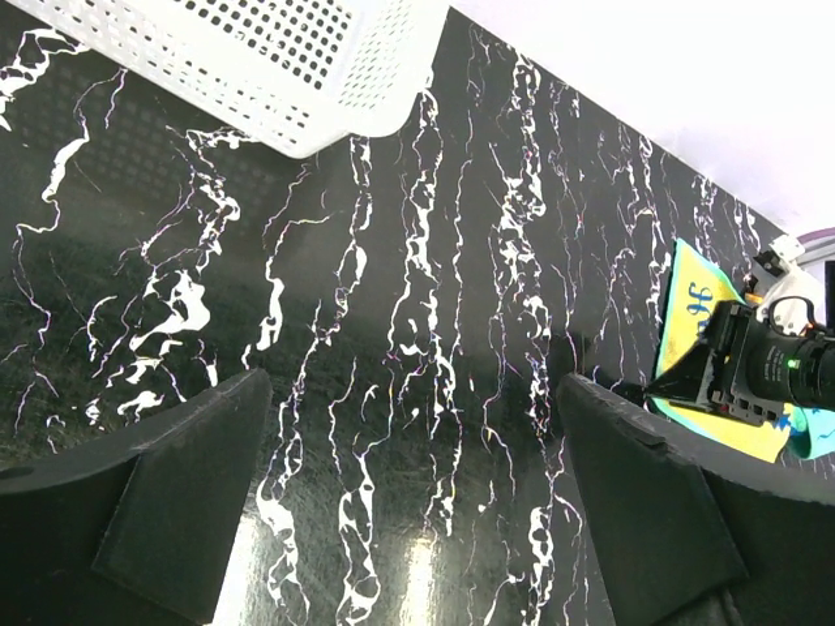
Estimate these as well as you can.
- How much left-right adjustment before the fingers are lined up with the white basket seen at (279, 84)? A rough figure will do.
- Approximately 75 millimetres to the left.
- fingertips to the white basket seen at (279, 84), forward component along the tool axis only? A rough figure will do.
- Something like 193 millimetres.
